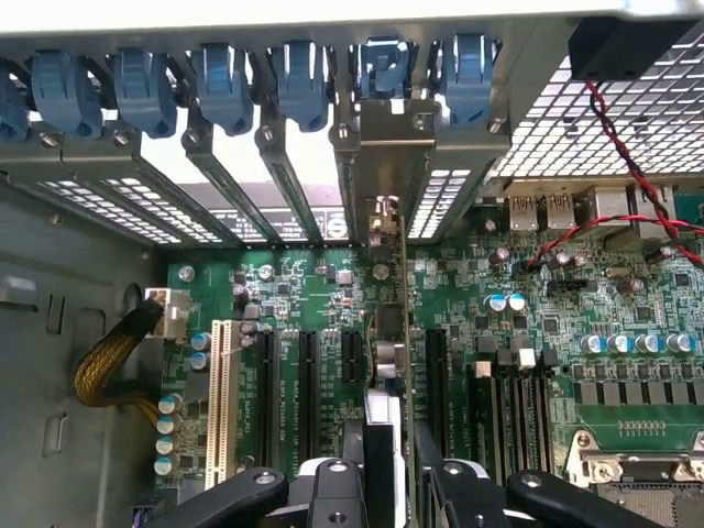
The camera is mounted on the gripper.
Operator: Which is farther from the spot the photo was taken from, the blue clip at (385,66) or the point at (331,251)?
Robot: The point at (331,251)
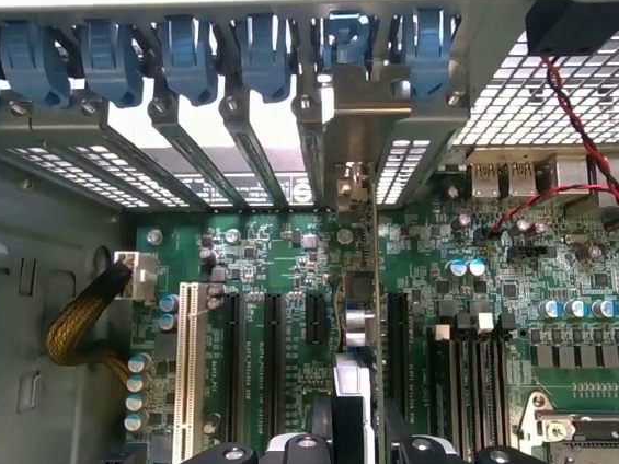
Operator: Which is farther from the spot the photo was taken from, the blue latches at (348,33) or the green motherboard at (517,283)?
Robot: The green motherboard
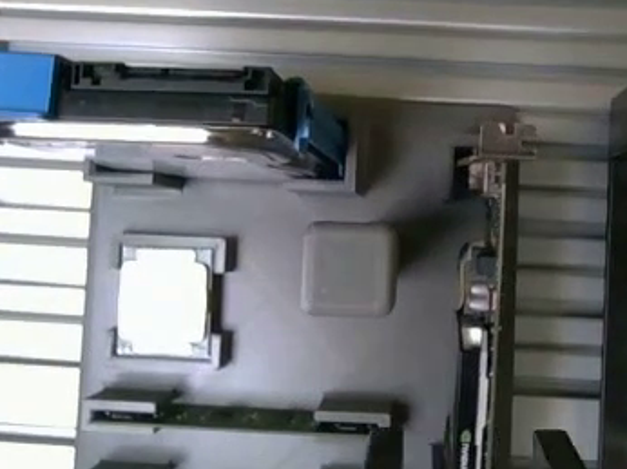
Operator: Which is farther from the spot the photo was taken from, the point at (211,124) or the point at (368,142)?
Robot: The point at (368,142)
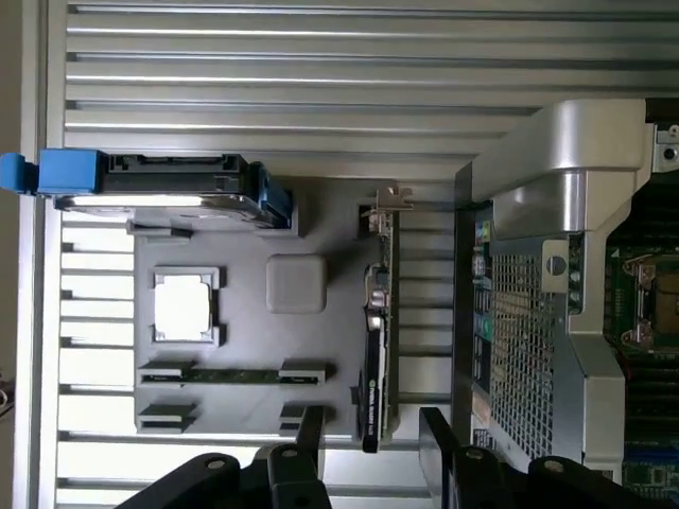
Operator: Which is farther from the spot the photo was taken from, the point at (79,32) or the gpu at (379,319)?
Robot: The point at (79,32)
